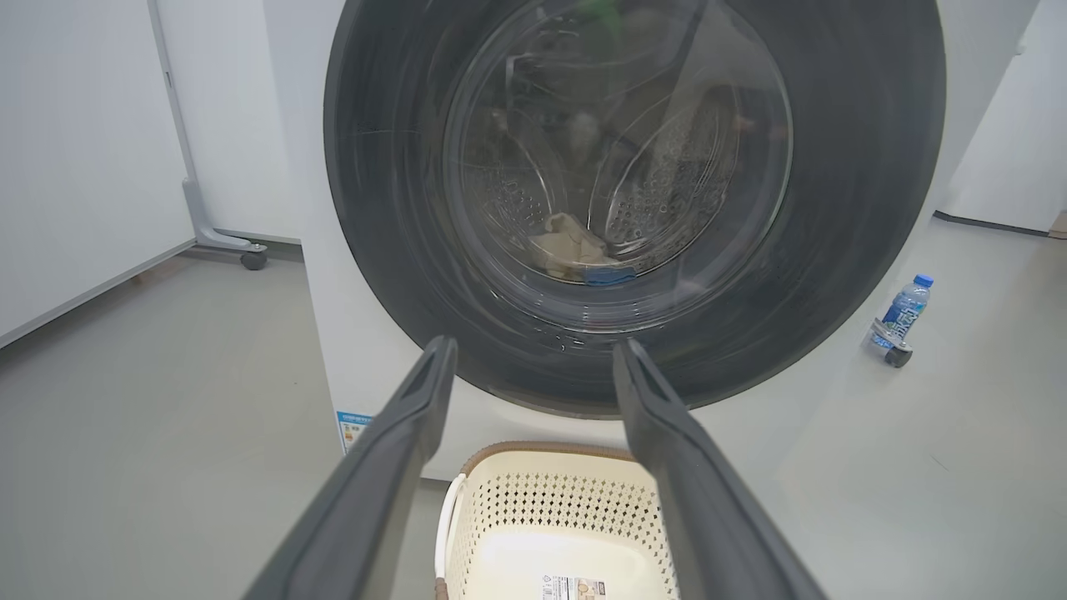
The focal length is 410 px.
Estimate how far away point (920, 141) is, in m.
0.282
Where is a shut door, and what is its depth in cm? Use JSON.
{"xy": [834, 209], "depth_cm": 32.9}
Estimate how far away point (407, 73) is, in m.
0.319
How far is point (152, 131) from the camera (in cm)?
90.3
